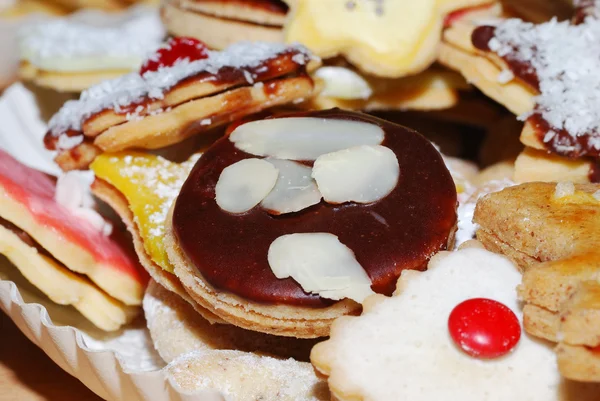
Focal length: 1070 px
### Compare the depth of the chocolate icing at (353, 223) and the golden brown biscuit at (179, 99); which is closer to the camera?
The chocolate icing is closer to the camera.

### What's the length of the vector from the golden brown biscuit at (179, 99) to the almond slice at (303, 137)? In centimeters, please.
I get 2.6 cm.

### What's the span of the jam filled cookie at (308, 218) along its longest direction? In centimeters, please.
Best guess, 4.7 cm.

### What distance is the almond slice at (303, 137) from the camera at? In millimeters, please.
Maybe 185 mm.

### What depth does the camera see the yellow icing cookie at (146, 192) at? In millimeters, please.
The depth is 197 mm.

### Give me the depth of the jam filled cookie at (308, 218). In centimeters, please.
Roughly 17.1 cm.

